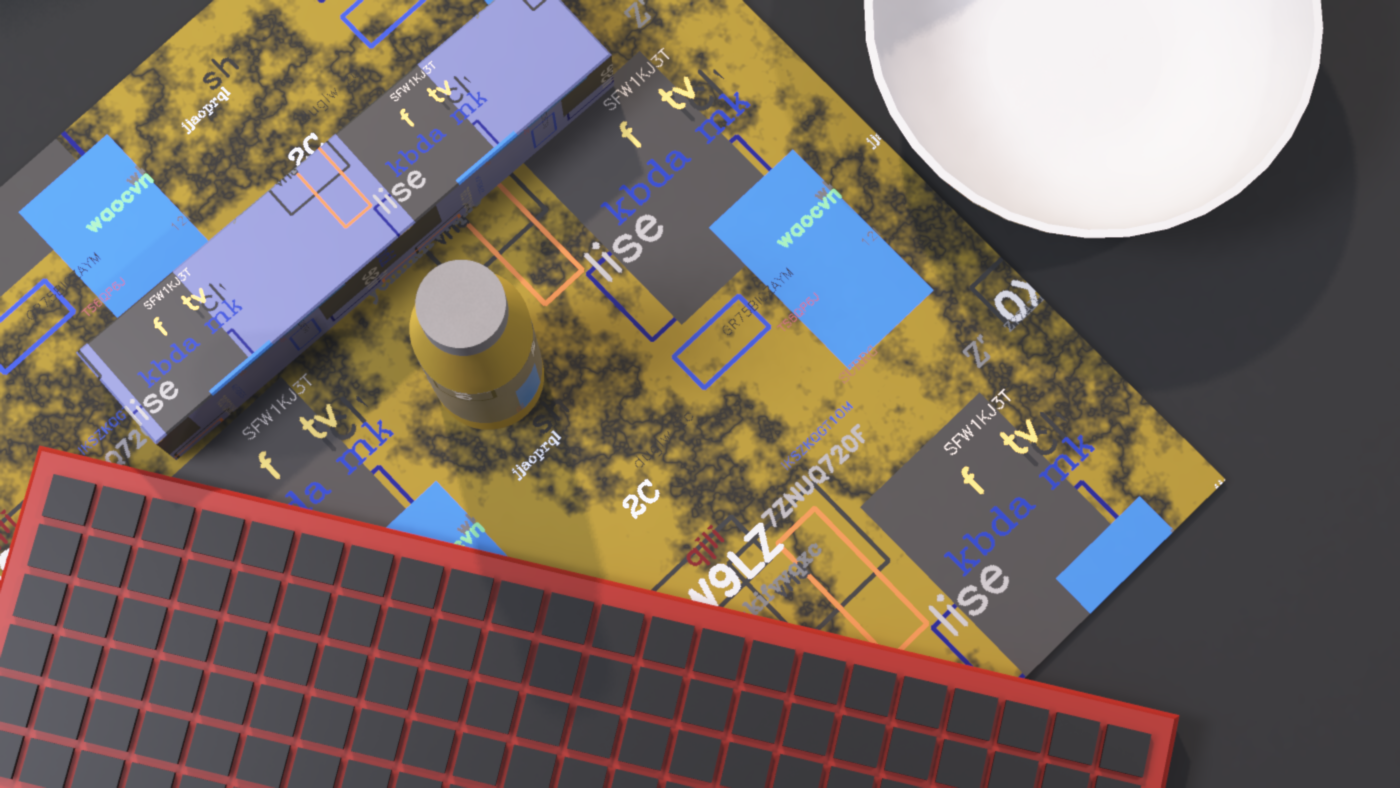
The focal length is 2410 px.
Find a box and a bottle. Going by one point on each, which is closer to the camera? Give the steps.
Box: pixel (348, 218), depth ≈ 89.1 cm
Bottle: pixel (477, 345), depth ≈ 79.8 cm
Comparison: 79.8 < 89.1
Closer to the camera: bottle
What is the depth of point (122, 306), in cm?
92.3
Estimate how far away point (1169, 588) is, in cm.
90.9
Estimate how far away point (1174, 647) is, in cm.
90.5
